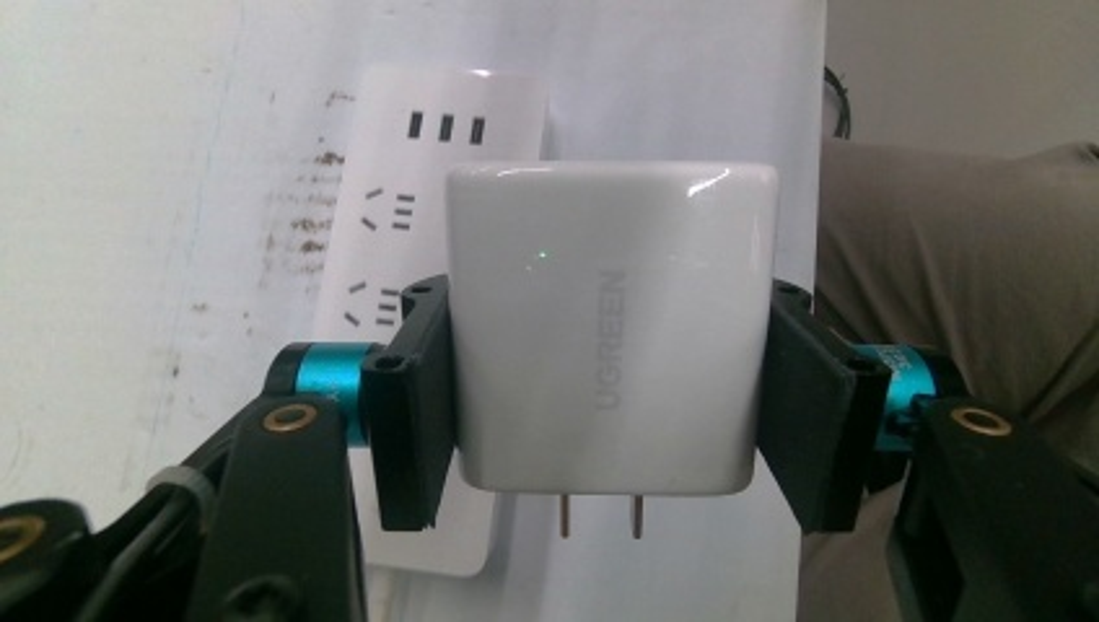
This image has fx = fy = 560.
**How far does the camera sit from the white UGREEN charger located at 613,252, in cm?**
In camera coordinates, the white UGREEN charger located at 613,252 has a depth of 8.9 cm.

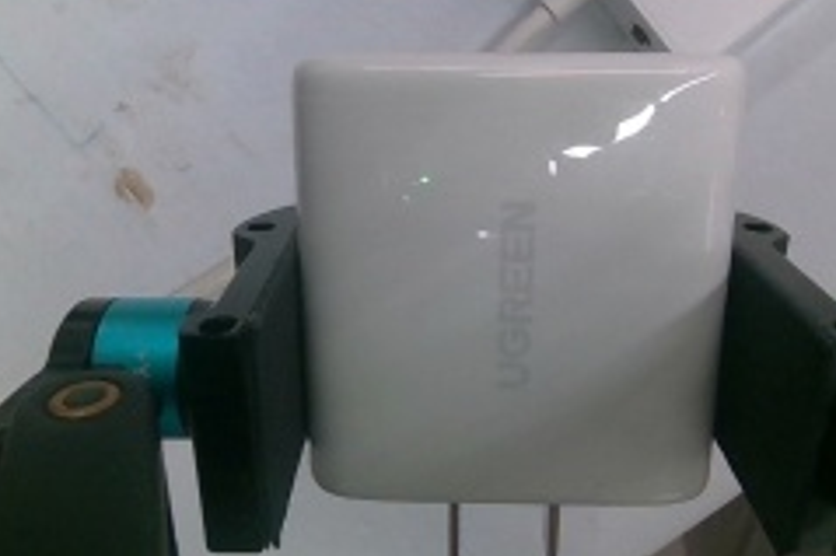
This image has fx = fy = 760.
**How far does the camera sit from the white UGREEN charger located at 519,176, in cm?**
In camera coordinates, the white UGREEN charger located at 519,176 has a depth of 8.9 cm.

